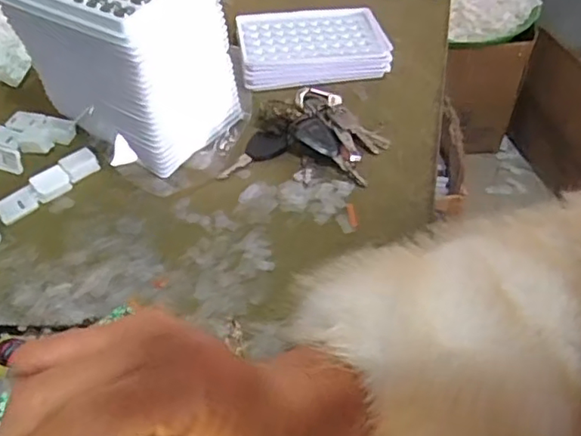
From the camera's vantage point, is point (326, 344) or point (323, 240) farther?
point (323, 240)

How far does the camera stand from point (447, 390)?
254mm

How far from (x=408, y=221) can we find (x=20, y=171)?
0.299 metres

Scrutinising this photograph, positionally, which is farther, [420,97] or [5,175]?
[420,97]

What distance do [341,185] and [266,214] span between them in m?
0.063

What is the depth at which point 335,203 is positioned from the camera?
0.430 m

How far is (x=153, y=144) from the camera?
430 mm

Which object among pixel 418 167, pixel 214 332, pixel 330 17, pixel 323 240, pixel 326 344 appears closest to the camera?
pixel 326 344

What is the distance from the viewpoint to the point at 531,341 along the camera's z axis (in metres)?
0.279

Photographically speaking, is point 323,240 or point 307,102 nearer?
point 323,240

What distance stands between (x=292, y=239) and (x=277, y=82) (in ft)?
0.548

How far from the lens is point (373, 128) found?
47.6 cm

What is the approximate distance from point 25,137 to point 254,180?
19.3 centimetres

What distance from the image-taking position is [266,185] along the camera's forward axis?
1.452 ft

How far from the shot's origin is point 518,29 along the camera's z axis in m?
1.212

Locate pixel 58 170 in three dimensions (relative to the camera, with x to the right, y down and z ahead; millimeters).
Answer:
(-174, -36, 442)

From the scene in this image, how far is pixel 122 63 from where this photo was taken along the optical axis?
382 millimetres

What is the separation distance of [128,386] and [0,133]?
1.180 ft

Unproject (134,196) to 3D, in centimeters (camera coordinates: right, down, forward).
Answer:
(-11.5, -1.6, 43.3)

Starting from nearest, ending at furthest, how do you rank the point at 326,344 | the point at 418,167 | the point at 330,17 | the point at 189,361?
the point at 189,361 → the point at 326,344 → the point at 418,167 → the point at 330,17

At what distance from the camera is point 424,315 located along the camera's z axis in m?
0.275

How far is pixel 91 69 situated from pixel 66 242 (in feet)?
0.399

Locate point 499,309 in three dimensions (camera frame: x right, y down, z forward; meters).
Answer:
(0.100, 0.043, 0.280)
